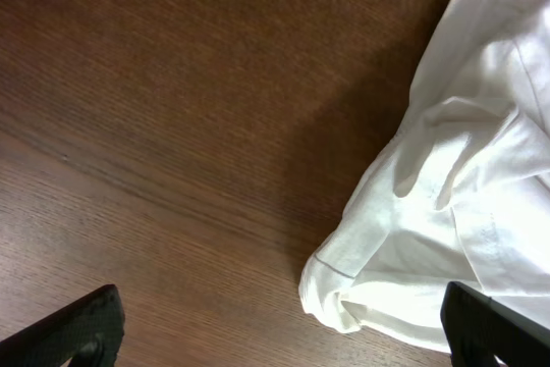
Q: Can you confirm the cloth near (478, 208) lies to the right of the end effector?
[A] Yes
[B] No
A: A
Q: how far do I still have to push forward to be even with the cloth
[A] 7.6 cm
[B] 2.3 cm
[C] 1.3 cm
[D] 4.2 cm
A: A
